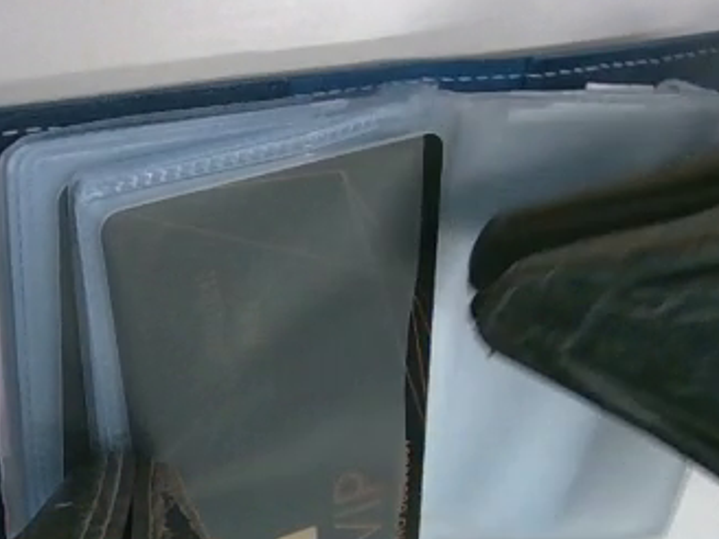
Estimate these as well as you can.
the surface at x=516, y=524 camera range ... 20.6 centimetres
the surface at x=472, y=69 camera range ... 17.3 centimetres
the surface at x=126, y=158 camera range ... 13.3 centimetres
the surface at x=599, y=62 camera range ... 19.0 centimetres
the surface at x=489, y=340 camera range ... 14.1 centimetres
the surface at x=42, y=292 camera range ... 13.0 centimetres
